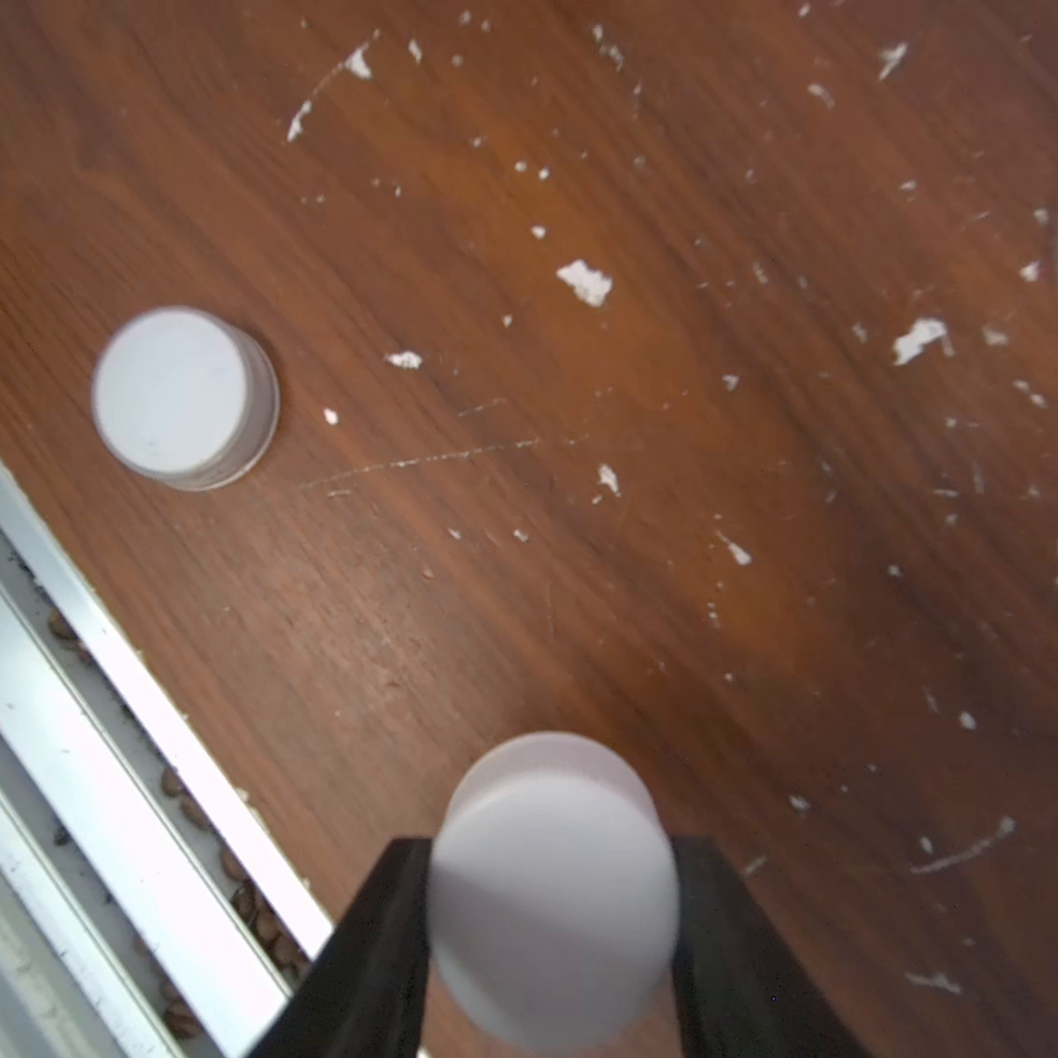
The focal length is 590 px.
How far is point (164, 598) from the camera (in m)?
0.155
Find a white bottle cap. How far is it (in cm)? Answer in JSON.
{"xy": [188, 383], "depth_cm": 14.5}
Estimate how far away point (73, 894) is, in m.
0.151
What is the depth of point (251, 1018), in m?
0.146
